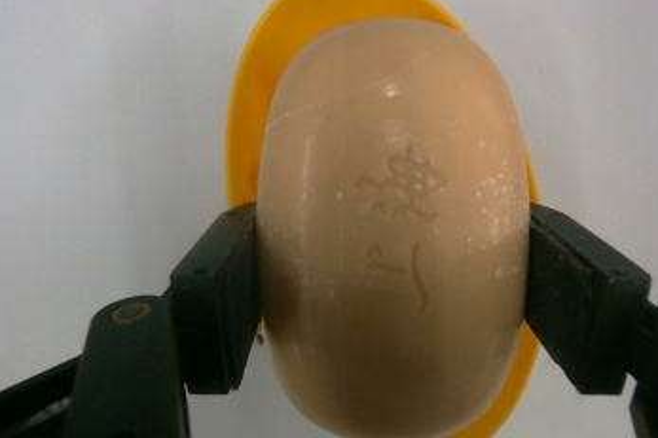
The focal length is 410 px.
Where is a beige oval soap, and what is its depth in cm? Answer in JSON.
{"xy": [393, 205], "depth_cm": 7.4}
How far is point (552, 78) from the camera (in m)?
0.15
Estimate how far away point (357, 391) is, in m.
0.08
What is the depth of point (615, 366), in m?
0.07
